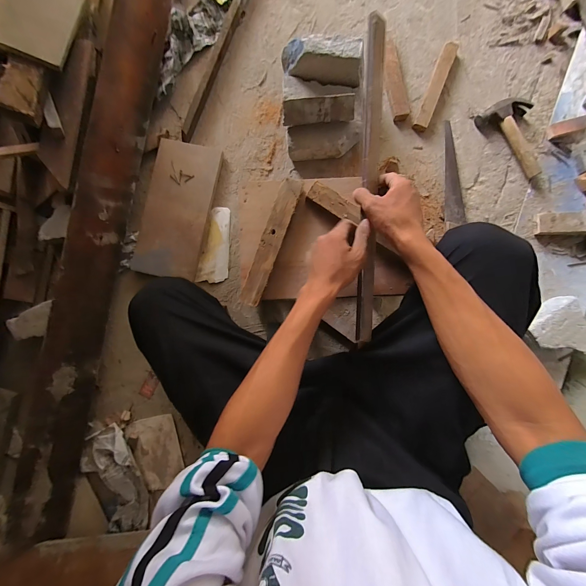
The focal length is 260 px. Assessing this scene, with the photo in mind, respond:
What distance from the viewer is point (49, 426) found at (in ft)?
2.103

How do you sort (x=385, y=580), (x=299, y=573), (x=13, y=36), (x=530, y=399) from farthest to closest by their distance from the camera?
(x=13, y=36), (x=530, y=399), (x=299, y=573), (x=385, y=580)

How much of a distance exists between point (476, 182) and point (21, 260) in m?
1.250

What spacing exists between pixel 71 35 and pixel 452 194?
1024mm

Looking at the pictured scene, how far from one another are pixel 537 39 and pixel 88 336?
141.9 cm

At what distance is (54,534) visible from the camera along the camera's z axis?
64.0cm

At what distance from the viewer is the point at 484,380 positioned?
0.280 metres

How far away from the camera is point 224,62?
2.469ft

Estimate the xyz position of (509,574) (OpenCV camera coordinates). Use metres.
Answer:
(0.172, 0.223, 0.205)

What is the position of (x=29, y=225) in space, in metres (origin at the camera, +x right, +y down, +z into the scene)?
(-0.723, -0.185, 0.709)

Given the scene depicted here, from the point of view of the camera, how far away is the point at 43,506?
63.5cm

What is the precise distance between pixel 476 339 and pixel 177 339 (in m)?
0.409

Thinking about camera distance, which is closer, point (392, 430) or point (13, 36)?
point (392, 430)

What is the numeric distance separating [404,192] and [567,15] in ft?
2.931

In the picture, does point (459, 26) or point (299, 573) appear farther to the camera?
point (459, 26)

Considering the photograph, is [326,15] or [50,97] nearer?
[50,97]

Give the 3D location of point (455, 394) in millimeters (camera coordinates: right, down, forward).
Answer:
(231, 144, 367)

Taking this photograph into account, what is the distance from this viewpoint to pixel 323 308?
0.359m

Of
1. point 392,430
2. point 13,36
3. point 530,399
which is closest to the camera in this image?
point 530,399

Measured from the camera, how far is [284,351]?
1.084 ft

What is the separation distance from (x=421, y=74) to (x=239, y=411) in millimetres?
941

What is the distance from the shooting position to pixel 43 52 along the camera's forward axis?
1.912ft

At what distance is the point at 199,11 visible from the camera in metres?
0.737
